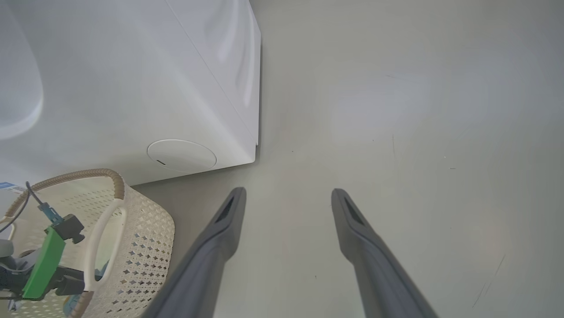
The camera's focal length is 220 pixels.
[request] Need to know if the spot at 72,104 is further from the camera than the spot at 272,143.
[reply] nope
[request] So how far away from us is the spot at 489,54 in this picture in mm?
[reply] 381
[request] Could you estimate how far the spot at 109,91 is from the camera in mm?
[reply] 235
[request] Can you measure the spot at 489,54 to the spot at 272,143 in mm?
[reply] 435
[request] What's the distance from my viewpoint to the spot at 50,63 in mm?
[reply] 200
